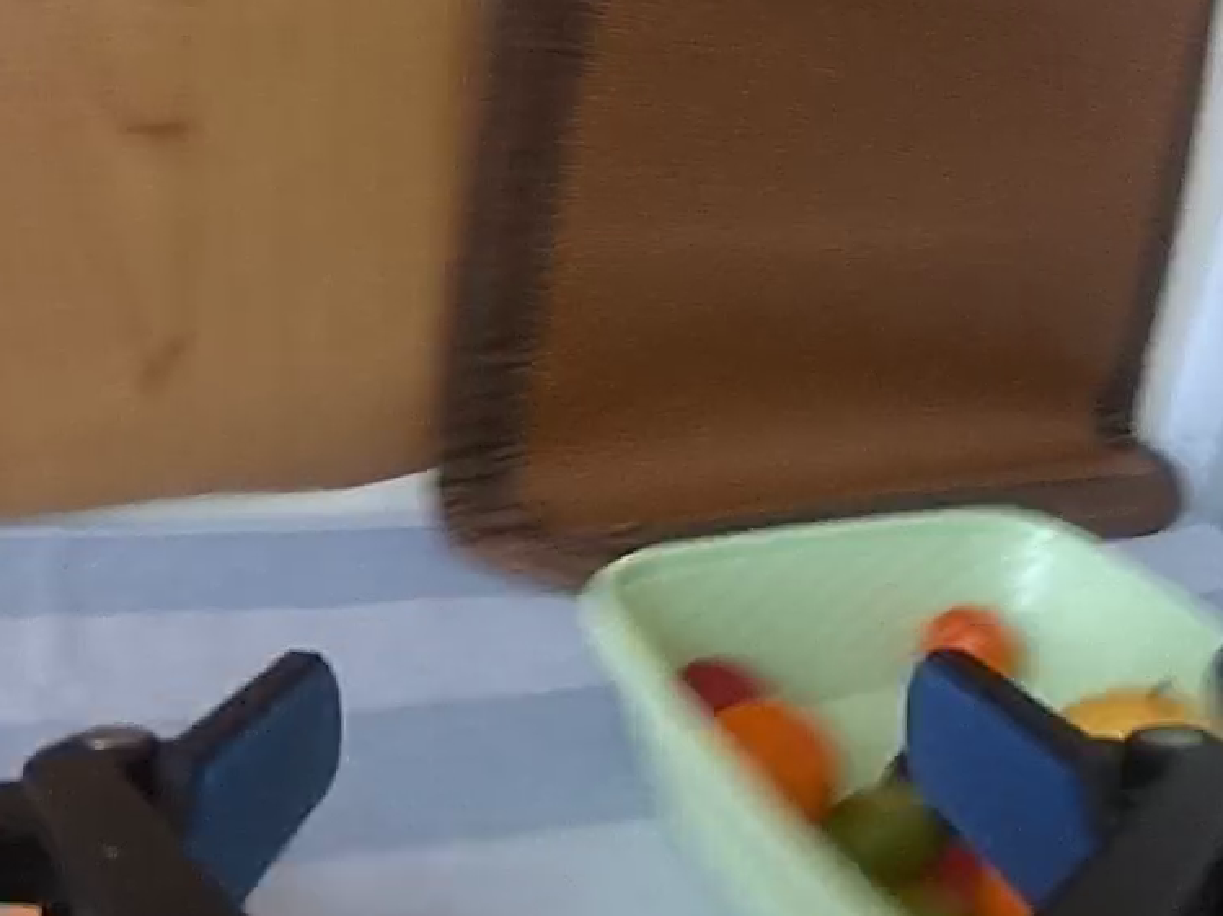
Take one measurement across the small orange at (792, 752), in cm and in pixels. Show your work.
True span ≈ 3.2 cm
Edge pixels: (746, 700), (833, 798)
Span in pixels = √((833 - 746)² + (798 - 700)²) = 131 px
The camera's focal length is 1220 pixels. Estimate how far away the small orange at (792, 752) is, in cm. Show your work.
Depth = focal length × true span / span in pixels = 1220 × 3.2 / 131 = 29.8 cm
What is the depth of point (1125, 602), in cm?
34.6
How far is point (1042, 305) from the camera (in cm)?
55.7
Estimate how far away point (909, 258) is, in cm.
50.4
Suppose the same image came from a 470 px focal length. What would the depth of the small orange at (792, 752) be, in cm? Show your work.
Depth = focal length × true span / span in pixels = 470 × 3.2 / 131 = 11.5 cm
